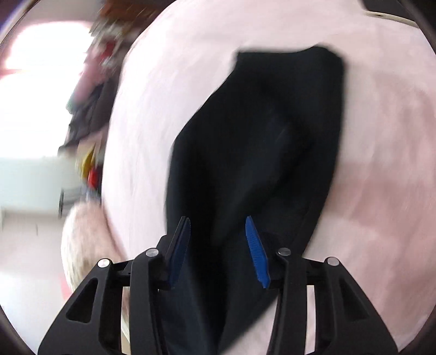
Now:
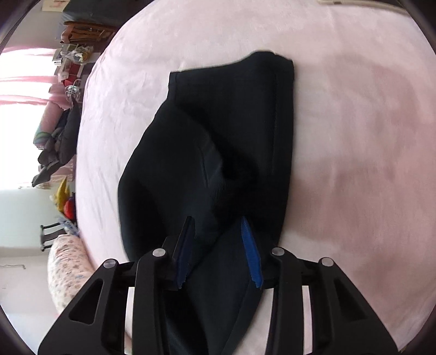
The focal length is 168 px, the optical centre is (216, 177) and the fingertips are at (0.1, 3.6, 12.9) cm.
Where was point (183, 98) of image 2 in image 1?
[249, 73]
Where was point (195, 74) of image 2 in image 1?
[259, 56]
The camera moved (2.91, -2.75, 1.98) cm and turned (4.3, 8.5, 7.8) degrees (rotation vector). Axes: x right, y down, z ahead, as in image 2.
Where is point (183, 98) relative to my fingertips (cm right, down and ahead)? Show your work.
Match in image 1: (249, 73)
Lens distortion: too large to triangulate
Estimated depth ≈ 15.8 cm
Right of the camera ≈ -3.5 cm
Down from the camera ≈ -8.2 cm
From the fingertips = (right, down, depth) − fingertips = (-3.5, -8.2, 15.8) − (0.1, 3.6, 12.9) = (-3.6, -11.8, 2.9) cm
Is that point where the fingertips would close? no
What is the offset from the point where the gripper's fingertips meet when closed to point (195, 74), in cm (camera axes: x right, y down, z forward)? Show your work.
Match in image 1: (259, 56)
Lens distortion: too large to triangulate
Estimated depth ≈ 15.0 cm
Right of the camera ≈ -2.2 cm
Down from the camera ≈ -10.7 cm
From the fingertips = (right, down, depth) − fingertips = (-2.2, -10.7, 15.0) − (0.1, 3.6, 12.9) = (-2.3, -14.3, 2.1) cm
Is that point where the fingertips would close? no
